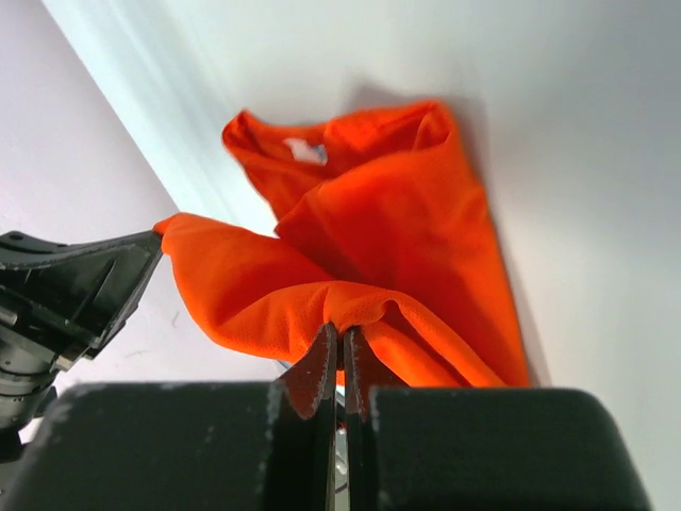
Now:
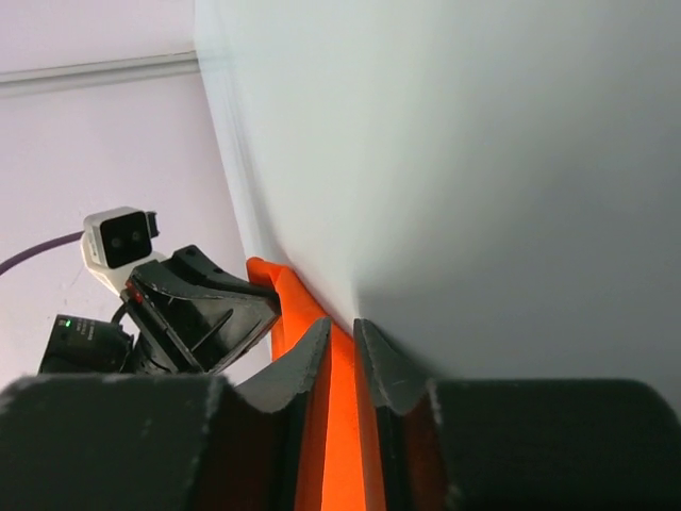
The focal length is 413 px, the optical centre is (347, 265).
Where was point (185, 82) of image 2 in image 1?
out of view
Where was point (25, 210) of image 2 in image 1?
out of view
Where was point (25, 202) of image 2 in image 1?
out of view
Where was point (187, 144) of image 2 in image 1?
[40, 73]
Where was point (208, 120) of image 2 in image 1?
[53, 38]
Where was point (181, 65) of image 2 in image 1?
out of view
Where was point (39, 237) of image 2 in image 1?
out of view
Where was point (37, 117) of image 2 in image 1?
out of view
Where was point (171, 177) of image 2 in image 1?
[39, 119]
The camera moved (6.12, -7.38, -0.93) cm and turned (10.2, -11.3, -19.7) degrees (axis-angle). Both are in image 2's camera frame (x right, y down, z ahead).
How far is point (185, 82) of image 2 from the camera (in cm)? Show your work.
Match in image 1: out of view, so can't triangulate
Depth ≈ 71.3 cm
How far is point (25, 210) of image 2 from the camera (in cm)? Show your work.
Match in image 1: out of view, so can't triangulate
Depth ≈ 67.4 cm
